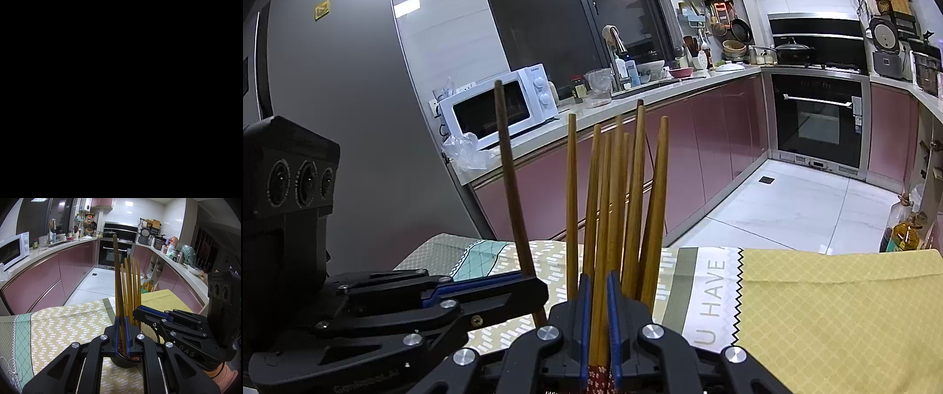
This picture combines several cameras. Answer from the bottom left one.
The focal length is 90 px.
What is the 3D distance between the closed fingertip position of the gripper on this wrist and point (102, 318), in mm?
161

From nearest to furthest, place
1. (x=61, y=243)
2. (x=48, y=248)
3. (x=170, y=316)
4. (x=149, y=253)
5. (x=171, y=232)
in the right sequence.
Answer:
(x=170, y=316) < (x=48, y=248) < (x=61, y=243) < (x=171, y=232) < (x=149, y=253)

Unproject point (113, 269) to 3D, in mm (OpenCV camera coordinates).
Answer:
(-201, -654, 2310)

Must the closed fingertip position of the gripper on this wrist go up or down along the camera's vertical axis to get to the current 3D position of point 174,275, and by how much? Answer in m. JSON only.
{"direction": "up", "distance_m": 0.233}

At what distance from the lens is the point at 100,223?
6.281 feet

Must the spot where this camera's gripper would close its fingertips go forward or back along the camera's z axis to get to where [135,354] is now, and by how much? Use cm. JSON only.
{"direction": "back", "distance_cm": 6.5}

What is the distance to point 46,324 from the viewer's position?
0.657ft

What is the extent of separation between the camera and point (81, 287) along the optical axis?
5.090 feet

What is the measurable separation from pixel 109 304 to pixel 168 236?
2045 mm

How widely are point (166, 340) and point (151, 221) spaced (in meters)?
2.742

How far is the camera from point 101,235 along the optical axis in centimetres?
202.3

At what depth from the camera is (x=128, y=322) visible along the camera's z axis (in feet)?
0.357

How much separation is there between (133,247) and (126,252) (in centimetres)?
20.0

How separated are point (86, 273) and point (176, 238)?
1.850m

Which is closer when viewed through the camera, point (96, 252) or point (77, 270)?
point (77, 270)

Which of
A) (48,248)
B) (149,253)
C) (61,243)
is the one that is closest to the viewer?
(48,248)

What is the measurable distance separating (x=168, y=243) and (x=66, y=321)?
184.5 centimetres

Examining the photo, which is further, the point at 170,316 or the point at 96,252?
the point at 96,252

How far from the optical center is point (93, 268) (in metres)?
2.217

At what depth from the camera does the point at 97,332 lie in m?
0.238

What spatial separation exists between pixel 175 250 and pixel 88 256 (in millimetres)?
1640

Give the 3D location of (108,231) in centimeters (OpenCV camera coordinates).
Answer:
(-33.3, -166.2, 198.0)

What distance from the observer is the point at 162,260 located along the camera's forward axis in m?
1.287

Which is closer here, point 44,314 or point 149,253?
point 44,314

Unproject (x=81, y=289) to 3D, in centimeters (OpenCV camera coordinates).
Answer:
(-68.4, -10.3, 150.0)

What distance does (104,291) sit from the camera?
5.173 ft

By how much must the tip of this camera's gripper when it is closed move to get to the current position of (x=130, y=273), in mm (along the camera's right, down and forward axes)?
(14, -69, 10)
